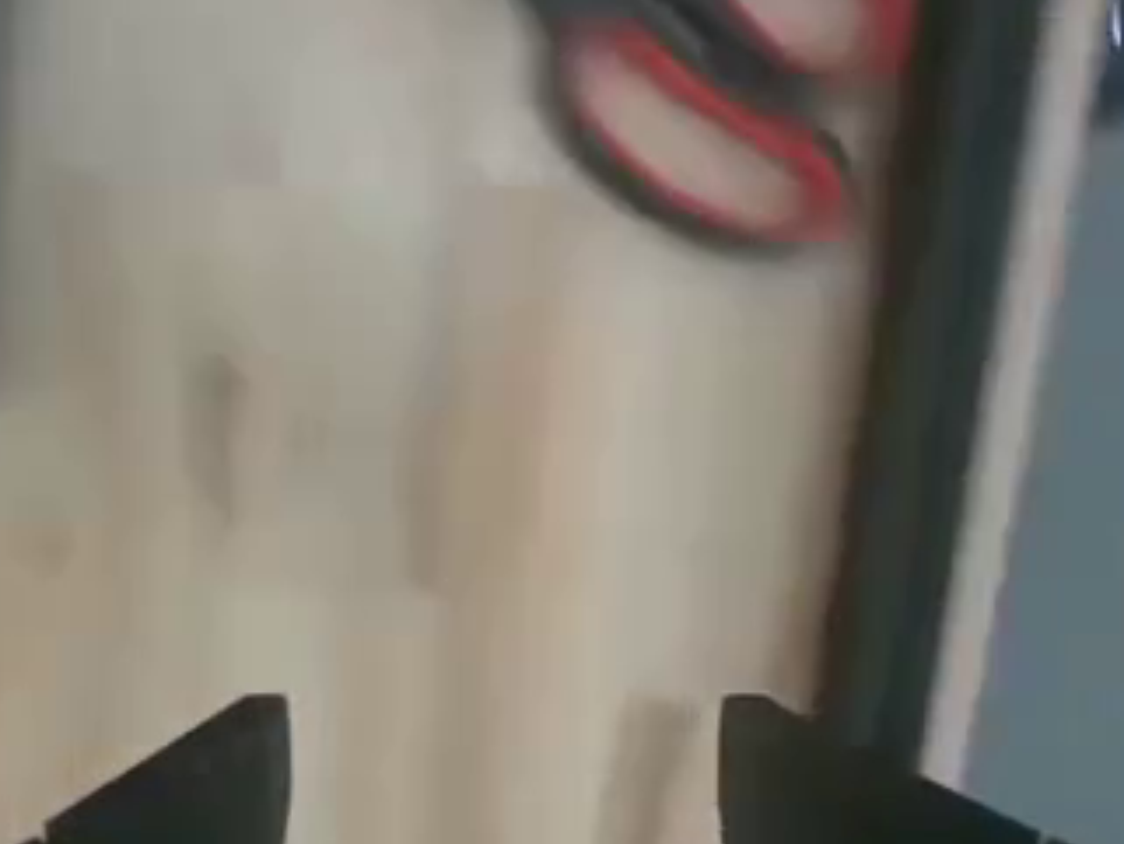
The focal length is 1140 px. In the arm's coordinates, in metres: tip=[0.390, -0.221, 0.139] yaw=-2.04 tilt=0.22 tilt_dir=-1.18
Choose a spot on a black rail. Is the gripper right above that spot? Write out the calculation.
Black rail: pixel (901, 432)
Going straight down, the gripper lands at: (349, 502)
Gap right in the image ≈ 0.122 m
Gap up in the image ≈ 0.015 m
Image right, in the arm's axes = (cos(yaw), sin(yaw)) = (cos(-2.04), sin(-2.04)) = (-0.452, -0.892)
Image up, in the arm's axes = (-sin(yaw), cos(yaw)) = (0.892, -0.452)
Move = gap right · image right + gap up · image up = 0.122 · (-0.452, -0.892) + 0.015 · (0.892, -0.452) = (-0.042, -0.116) m
New position = tip + move = (0.390, -0.221) + (-0.042, -0.116) = (0.348, -0.337) m
Length of the move = √((-0.042)² + (-0.116)²) = 0.123 m
Lined up (within 0.02 m)? 0.123 ≥ 0.02, so no
